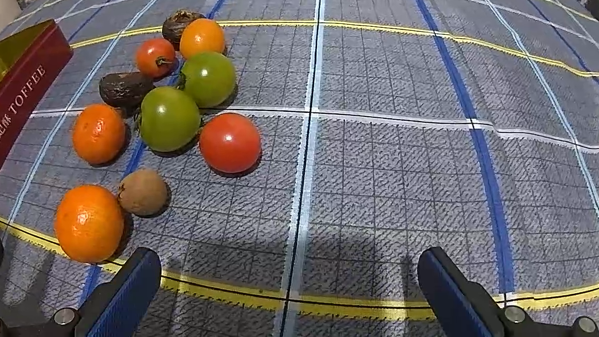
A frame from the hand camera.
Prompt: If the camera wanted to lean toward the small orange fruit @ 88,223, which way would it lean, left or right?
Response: Left

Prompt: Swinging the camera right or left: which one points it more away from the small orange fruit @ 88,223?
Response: Right

